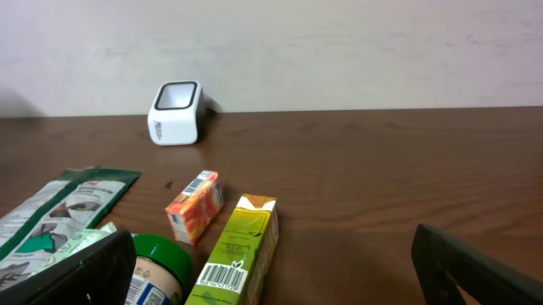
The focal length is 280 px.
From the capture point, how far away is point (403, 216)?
323 mm

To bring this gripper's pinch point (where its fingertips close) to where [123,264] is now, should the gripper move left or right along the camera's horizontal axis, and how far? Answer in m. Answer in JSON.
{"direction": "left", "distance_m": 0.047}

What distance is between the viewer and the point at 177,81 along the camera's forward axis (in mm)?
549

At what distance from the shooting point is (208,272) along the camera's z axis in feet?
0.693

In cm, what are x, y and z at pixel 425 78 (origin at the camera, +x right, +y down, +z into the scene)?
(31.1, -14.5, 54.3)

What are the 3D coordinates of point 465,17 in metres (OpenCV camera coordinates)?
(0.347, -0.237, 0.481)

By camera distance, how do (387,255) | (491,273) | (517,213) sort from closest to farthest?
1. (491,273)
2. (387,255)
3. (517,213)

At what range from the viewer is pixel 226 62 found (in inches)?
22.34

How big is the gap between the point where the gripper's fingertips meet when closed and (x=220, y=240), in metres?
0.155

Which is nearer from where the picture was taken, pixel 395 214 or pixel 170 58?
pixel 395 214

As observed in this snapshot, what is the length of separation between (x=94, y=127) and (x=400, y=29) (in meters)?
0.663

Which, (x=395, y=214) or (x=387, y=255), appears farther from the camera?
(x=395, y=214)

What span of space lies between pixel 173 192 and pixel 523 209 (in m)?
0.438

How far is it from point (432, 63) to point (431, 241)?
551mm

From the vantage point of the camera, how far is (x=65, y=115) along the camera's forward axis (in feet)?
2.233

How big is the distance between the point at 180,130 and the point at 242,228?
0.975ft

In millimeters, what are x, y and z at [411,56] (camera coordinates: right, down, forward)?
(273, -182, 524)

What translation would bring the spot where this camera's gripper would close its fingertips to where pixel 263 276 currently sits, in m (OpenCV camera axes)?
(-0.005, 0.079, 0.154)

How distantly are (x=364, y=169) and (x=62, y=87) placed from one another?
69.0cm

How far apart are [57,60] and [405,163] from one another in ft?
2.409

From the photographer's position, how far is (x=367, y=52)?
0.529 metres

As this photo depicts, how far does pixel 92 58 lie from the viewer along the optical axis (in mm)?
593

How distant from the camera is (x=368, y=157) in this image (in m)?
0.434

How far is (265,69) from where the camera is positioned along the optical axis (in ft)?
1.858

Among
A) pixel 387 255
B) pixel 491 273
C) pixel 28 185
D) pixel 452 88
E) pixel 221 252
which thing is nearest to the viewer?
pixel 491 273

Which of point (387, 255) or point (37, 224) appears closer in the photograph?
point (387, 255)

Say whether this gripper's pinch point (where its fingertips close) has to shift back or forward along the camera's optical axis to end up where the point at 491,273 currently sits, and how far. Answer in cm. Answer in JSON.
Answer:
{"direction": "back", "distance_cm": 3.2}
